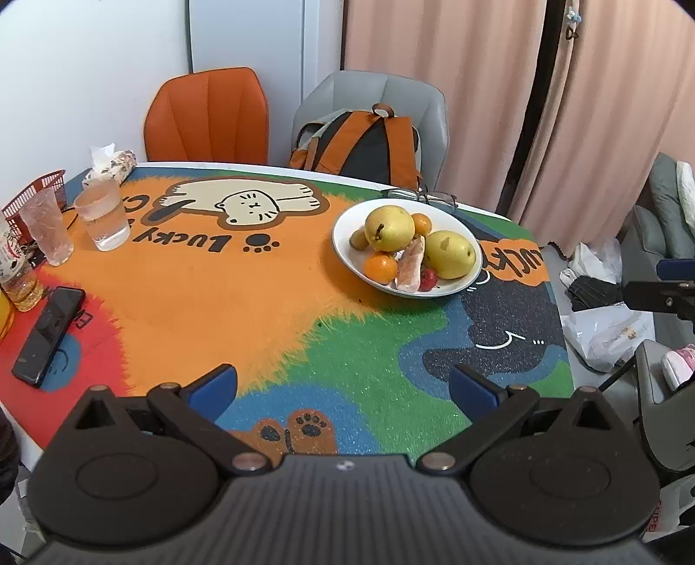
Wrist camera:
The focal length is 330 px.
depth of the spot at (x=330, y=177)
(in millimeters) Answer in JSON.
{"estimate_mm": 614}
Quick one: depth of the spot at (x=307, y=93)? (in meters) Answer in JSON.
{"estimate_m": 1.029}
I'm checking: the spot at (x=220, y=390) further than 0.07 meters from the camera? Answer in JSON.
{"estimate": true}
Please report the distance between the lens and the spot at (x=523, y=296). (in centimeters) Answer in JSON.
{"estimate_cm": 42.0}
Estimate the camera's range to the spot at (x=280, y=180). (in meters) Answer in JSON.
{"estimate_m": 0.598}
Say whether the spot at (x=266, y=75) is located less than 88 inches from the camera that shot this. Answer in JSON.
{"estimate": true}
